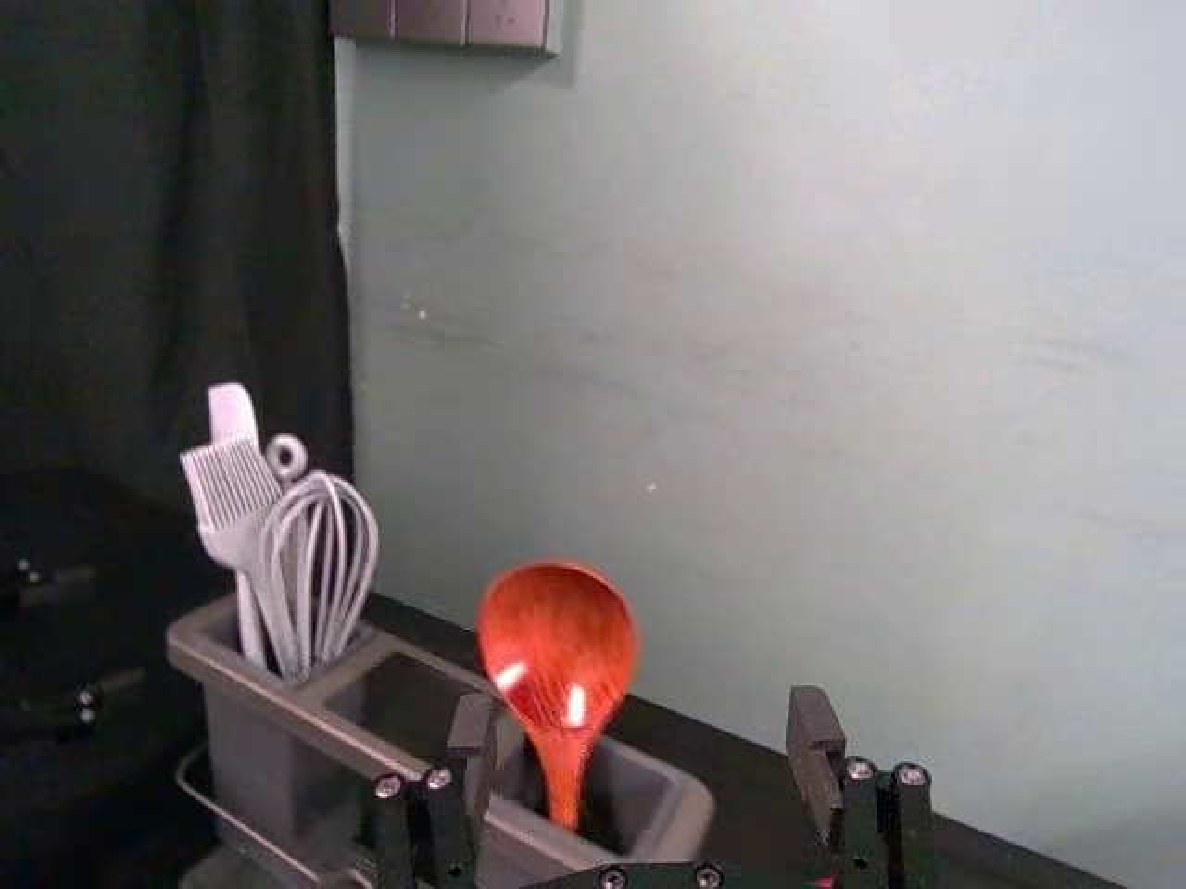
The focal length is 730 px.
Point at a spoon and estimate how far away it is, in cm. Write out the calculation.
Location: (558, 651)
Endpoints: (513, 713), (638, 658)
Size in pixels = sqrt((638 - 513)**2 + (713 - 658)**2) = 137 px
Actual size ~ 5.2 cm
Distance = focal length * actual size / size in pixels = 730 * 5.2 / 137 = 27.7 cm
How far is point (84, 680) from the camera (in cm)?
49.7
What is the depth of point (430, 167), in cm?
82.9
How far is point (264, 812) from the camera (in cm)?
32.4
